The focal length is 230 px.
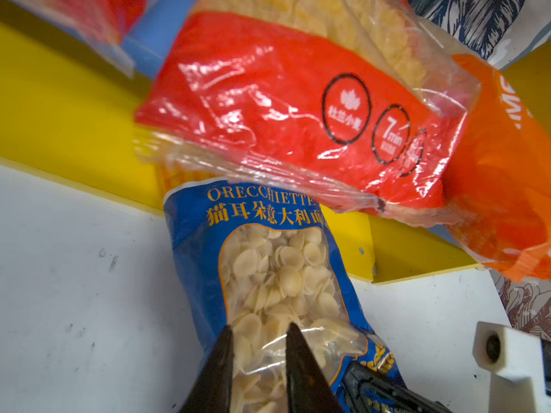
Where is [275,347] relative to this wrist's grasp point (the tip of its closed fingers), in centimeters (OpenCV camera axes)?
(0.6, 3.2, 4.8)

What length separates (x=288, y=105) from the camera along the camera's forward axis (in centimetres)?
7.4

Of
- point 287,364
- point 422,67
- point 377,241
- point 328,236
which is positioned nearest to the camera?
point 287,364

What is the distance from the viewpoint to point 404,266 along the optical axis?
31.9cm

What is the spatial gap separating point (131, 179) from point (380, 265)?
330mm

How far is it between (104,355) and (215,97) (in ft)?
0.59

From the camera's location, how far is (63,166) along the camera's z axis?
16.4 centimetres

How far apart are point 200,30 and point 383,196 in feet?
0.31

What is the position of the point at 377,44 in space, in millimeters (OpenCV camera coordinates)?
(46, -69, 107)

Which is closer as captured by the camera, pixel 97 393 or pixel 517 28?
pixel 97 393

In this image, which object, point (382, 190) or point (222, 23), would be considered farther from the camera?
point (382, 190)

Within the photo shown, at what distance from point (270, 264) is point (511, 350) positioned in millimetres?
169

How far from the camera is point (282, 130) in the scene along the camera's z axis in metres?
0.08

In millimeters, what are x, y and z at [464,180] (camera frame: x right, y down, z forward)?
(109, -14, 142)

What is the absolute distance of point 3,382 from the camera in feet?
0.40

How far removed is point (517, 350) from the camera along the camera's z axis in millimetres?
167

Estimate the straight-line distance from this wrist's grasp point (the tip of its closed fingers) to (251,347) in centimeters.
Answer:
5.3

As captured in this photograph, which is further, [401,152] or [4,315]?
[4,315]

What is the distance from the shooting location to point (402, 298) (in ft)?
1.23

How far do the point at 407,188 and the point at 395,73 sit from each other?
4.9 cm

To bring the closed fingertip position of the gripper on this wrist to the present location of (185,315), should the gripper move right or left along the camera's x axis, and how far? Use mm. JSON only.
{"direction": "left", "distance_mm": 67}

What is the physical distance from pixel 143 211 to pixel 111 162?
4.6 centimetres

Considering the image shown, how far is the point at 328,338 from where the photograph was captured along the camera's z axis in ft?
0.56

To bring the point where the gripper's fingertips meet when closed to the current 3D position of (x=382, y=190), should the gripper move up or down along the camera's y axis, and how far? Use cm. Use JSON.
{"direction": "up", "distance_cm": 5.5}

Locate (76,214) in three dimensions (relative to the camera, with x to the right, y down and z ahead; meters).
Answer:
(-0.153, 0.006, 0.167)

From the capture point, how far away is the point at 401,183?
112 mm

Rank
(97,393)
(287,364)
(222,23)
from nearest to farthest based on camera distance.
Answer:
1. (222,23)
2. (287,364)
3. (97,393)
